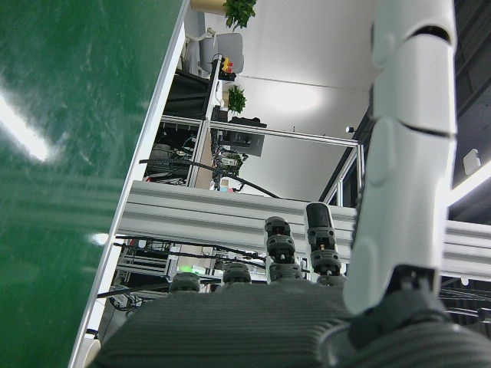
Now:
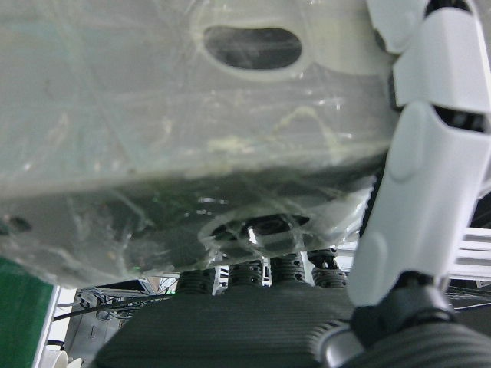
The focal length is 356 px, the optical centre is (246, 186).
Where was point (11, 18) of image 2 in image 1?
out of view
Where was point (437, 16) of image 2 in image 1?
moved
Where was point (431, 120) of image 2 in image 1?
moved
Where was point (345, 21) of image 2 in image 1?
out of view
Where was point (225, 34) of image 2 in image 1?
out of view
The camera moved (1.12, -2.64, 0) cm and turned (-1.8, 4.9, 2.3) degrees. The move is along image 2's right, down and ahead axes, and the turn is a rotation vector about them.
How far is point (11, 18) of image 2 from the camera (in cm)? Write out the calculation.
Match in image 1: out of view, so can't triangulate
Estimated depth: about 12.4 cm
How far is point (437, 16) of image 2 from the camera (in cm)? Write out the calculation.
Match in image 1: it moved, so can't triangulate
Estimated depth: about 10.2 cm
